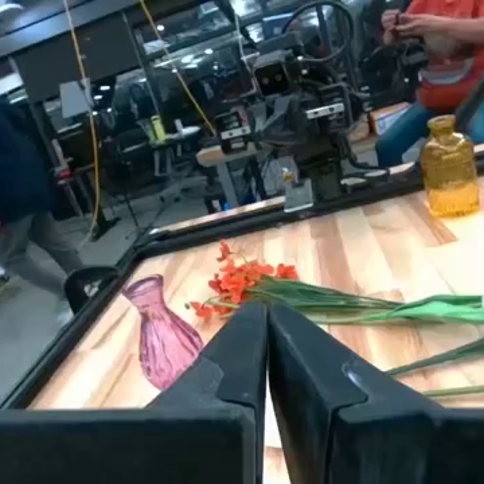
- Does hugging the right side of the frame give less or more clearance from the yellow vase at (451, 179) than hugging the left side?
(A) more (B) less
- B
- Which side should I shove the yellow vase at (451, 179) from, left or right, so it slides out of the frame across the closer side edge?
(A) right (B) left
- B
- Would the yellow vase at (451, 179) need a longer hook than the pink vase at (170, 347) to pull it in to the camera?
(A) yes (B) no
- A
